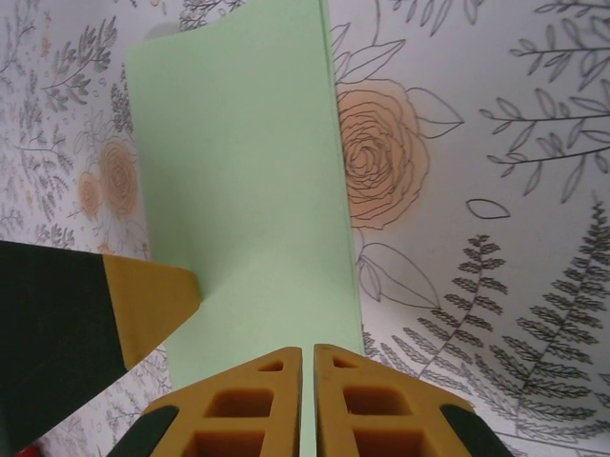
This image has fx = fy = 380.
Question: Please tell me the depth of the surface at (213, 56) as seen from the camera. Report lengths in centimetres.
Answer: 13.5

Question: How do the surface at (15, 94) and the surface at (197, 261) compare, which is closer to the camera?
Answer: surface at (197, 261)

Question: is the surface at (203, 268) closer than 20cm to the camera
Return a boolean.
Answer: True

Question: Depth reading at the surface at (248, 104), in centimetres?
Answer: 12.8

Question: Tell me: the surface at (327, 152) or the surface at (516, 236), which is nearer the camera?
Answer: surface at (516, 236)

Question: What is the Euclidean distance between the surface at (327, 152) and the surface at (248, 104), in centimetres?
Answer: 3.7

